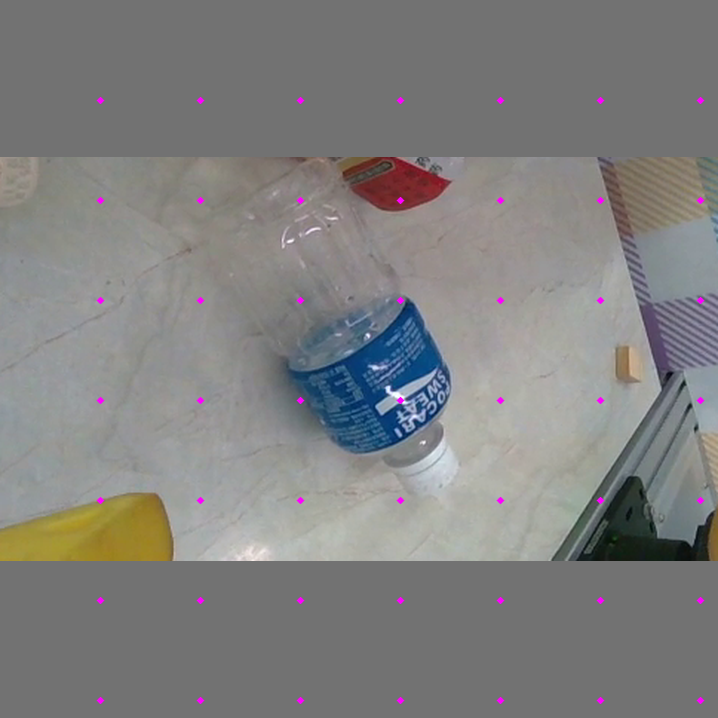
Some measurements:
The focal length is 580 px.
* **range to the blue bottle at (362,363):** 23.6 cm
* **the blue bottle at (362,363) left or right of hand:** left
